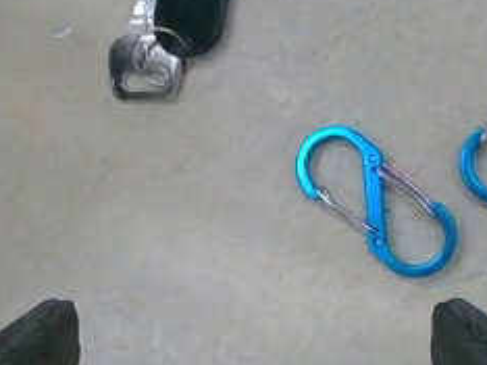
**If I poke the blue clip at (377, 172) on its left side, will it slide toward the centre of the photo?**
no

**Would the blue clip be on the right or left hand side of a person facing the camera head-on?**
left

